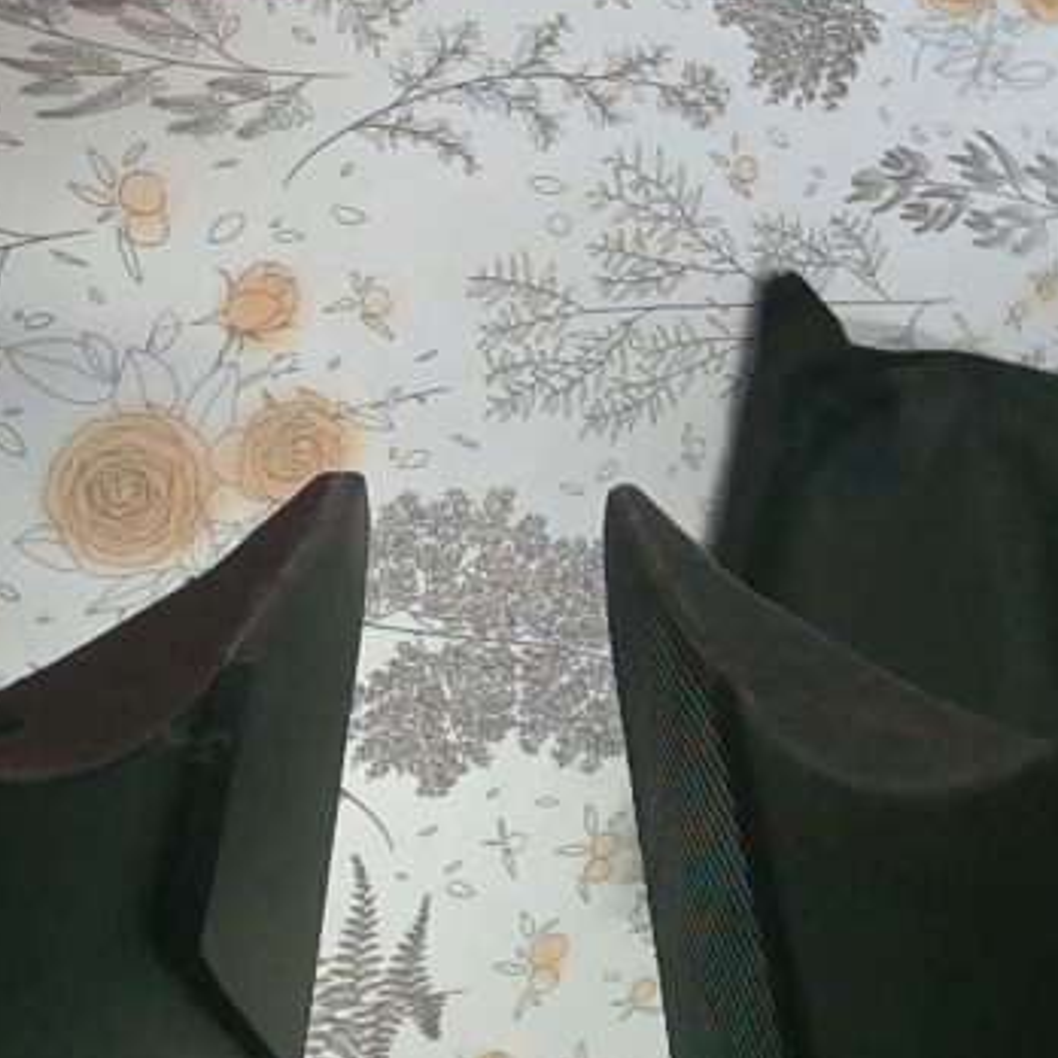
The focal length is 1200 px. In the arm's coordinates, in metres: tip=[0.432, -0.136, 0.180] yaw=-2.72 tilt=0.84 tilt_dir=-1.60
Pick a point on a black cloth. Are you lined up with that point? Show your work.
Black cloth: at (1029, 539)
Spot straight below the gripper: (202, 353)
Gap right in the image ≈ 0.280 m
Gap up in the image ≈ -0.080 m
Image right, in the arm's axes = (cos(yaw), sin(yaw)) = (cos(-2.72), sin(-2.72)) = (-0.912, -0.409)
Image up, in the arm's axes = (-sin(yaw), cos(yaw)) = (0.409, -0.912)
Move = gap right × image right + gap up × image up = 0.280 × (-0.912, -0.409) + (-0.080) × (0.409, -0.912) = (-0.288, -0.042) m
Goal = tip + move = (0.432, -0.136) + (-0.288, -0.042) = (0.144, -0.178) m
Length of the move = √((-0.288)² + (-0.042)²) = 0.291 m
Lined up (within 0.02 m)? 0.291 ≥ 0.02, so no
